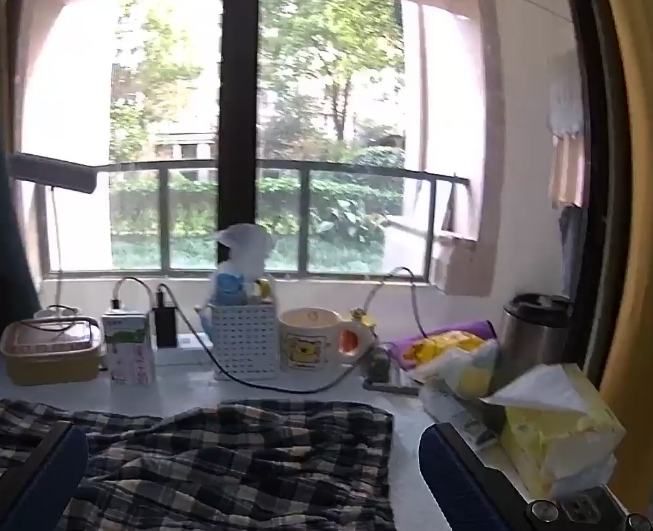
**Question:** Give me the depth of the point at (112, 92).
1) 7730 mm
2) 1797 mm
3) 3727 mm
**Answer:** 2)

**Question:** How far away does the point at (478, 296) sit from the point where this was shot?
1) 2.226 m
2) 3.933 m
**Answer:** 1)

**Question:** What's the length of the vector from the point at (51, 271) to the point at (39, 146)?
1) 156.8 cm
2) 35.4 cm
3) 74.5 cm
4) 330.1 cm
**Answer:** 3)

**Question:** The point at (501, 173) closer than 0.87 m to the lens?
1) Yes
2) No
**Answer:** 2)

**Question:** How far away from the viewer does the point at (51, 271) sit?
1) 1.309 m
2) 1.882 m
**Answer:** 2)

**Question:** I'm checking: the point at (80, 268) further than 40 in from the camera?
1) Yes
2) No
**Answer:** 1)

